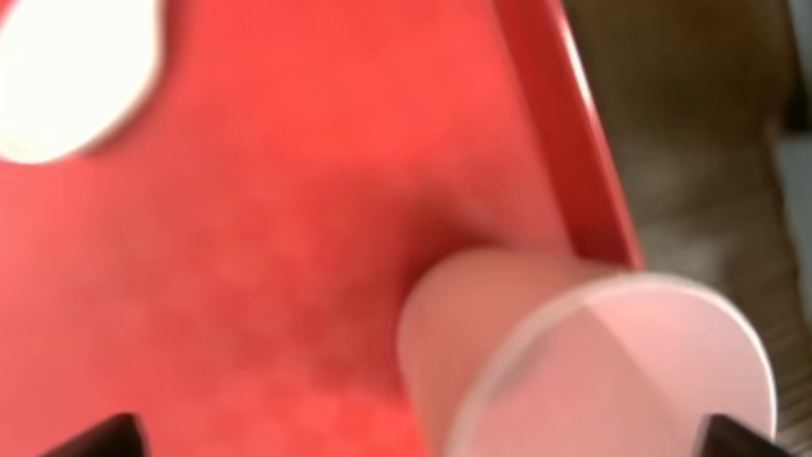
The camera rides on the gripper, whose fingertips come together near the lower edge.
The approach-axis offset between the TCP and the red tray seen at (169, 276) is 8.0 centimeters.
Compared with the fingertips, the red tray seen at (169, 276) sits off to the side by 7.2 centimeters left.
